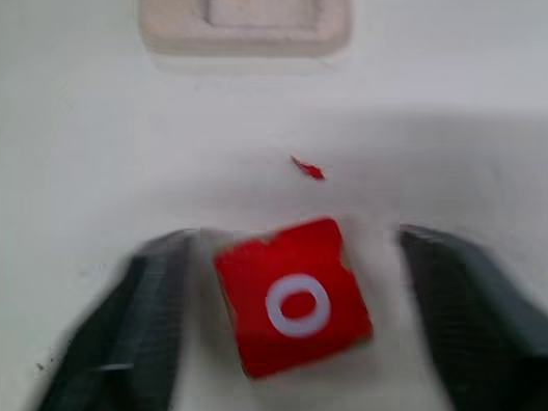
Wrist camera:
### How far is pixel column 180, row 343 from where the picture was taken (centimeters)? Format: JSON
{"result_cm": 9.1}

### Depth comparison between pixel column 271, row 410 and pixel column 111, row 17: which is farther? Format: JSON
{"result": "pixel column 111, row 17"}

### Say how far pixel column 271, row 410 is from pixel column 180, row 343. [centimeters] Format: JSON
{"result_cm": 2.6}

